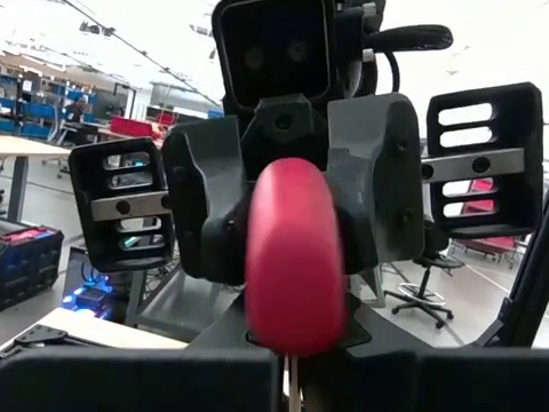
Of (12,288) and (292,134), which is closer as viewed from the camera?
(292,134)

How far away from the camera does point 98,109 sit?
4698 mm

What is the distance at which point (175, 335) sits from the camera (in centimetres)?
190.9

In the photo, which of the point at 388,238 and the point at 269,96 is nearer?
the point at 388,238

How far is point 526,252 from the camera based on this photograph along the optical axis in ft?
1.752

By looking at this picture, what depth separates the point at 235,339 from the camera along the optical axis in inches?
2.36

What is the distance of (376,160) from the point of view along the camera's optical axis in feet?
0.415

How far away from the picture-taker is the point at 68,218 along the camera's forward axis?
3690 millimetres

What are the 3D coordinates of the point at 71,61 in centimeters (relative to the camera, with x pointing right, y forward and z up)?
(-261.3, 461.5, 186.3)

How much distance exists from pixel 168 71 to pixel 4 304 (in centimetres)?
348.8

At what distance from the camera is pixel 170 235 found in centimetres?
16.7

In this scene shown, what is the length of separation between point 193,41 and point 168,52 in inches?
13.64

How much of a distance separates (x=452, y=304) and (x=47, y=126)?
5083 millimetres

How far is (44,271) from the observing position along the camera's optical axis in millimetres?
2272

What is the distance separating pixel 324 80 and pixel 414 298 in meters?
3.947

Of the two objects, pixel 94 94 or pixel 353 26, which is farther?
pixel 94 94

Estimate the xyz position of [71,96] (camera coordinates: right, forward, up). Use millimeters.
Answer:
(-2588, 4574, 1393)

